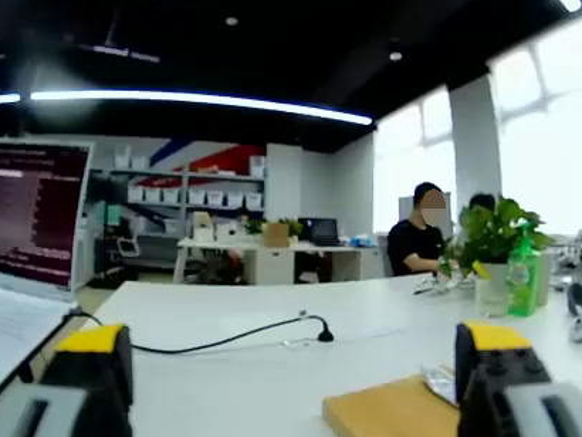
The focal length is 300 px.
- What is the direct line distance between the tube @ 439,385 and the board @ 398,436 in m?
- ~0.12 m
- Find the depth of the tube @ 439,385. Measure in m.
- ~0.31 m
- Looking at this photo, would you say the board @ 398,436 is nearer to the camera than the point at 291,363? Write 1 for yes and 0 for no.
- 1
